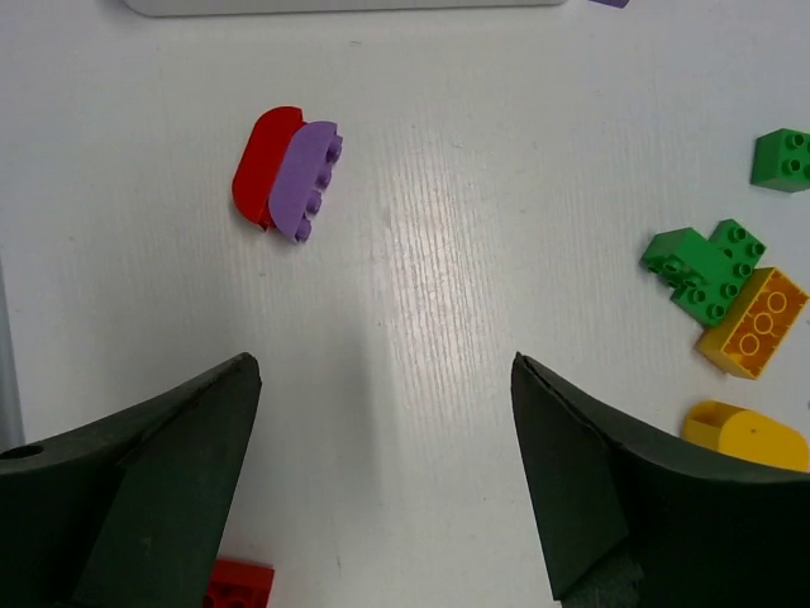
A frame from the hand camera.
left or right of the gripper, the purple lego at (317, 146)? left
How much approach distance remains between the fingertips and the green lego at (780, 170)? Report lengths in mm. 182 mm
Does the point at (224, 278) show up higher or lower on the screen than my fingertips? higher
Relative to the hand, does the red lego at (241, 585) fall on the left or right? left
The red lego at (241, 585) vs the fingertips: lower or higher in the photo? lower
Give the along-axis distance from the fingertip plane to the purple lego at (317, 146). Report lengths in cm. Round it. 14 cm
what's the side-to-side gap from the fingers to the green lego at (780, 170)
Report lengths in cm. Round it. 24 cm to the right
